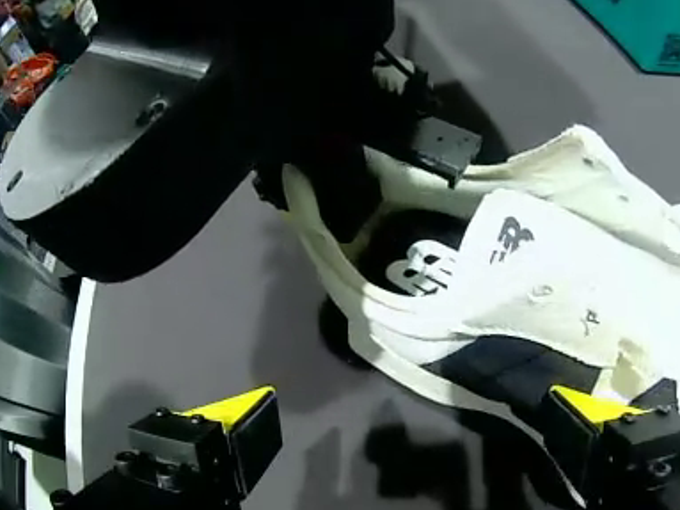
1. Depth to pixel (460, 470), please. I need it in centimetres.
18.2 centimetres
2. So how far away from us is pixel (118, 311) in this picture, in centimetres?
31.0 centimetres
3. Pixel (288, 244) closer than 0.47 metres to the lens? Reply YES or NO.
YES
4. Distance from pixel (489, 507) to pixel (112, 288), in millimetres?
363 millimetres
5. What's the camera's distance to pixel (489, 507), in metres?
0.166 metres
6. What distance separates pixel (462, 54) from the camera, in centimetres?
35.2 centimetres
